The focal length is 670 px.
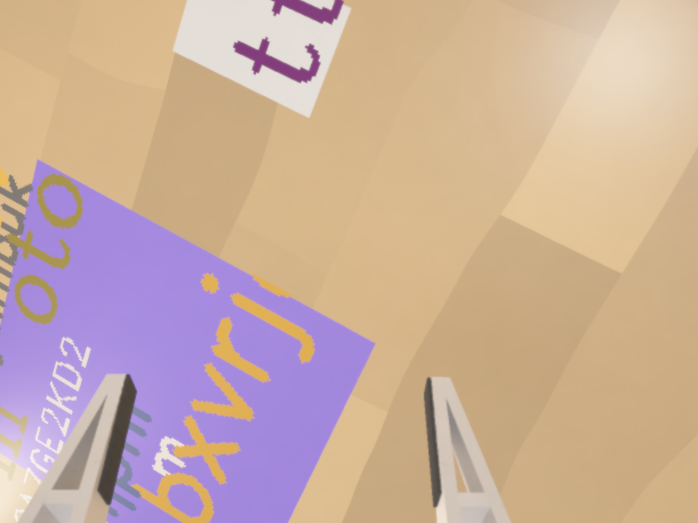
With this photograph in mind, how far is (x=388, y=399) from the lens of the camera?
0.175 m

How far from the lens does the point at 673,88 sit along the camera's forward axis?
13.6 centimetres

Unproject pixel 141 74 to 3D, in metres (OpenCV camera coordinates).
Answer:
(-0.054, -0.049, 0.173)

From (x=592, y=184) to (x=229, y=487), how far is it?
0.442 ft

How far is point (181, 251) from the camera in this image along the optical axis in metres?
0.184

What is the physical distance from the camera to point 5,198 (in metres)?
0.198

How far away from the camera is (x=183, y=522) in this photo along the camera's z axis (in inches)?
8.24

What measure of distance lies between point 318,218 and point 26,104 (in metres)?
0.091

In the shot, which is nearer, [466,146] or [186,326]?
[466,146]

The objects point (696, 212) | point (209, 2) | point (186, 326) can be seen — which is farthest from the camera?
point (186, 326)

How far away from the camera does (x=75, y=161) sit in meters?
0.187

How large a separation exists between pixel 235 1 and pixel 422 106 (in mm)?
52

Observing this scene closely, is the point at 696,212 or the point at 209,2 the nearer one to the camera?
the point at 696,212

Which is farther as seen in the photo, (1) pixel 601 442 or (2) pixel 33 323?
(2) pixel 33 323

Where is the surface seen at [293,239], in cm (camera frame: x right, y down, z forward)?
(-1.4, -0.6, 17.2)

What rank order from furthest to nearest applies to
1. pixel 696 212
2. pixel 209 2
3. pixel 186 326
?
pixel 186 326, pixel 209 2, pixel 696 212

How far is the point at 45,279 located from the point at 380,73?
0.120 m

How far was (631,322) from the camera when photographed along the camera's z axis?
0.151 metres

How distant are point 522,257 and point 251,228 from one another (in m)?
0.069

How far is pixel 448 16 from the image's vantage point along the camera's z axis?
14.6cm

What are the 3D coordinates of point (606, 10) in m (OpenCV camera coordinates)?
(0.053, -0.051, 0.137)

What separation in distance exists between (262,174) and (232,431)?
7.7 cm

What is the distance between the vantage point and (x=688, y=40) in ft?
0.438
